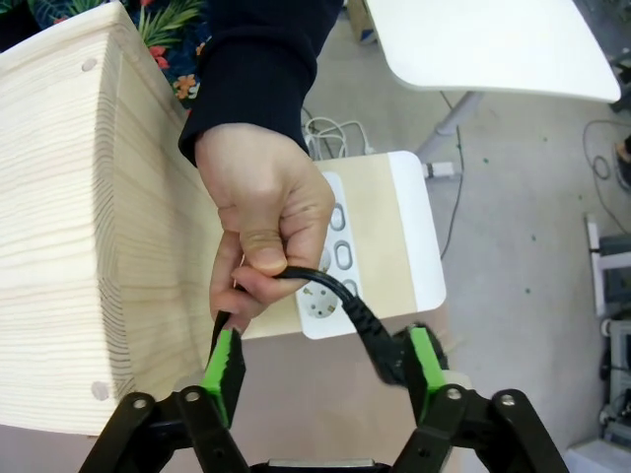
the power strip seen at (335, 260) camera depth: 0.376m
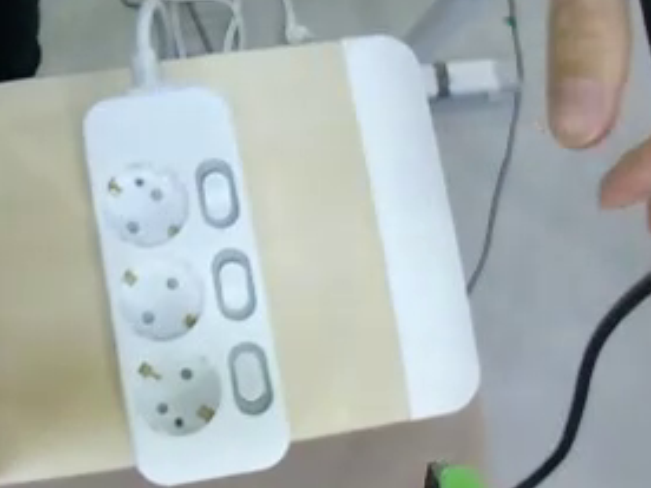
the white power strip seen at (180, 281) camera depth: 0.369m
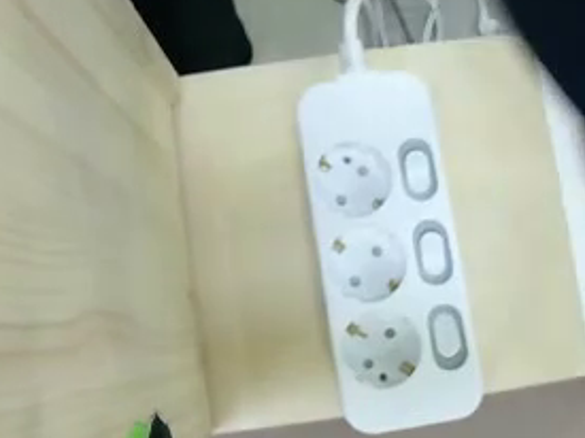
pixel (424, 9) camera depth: 1.412m
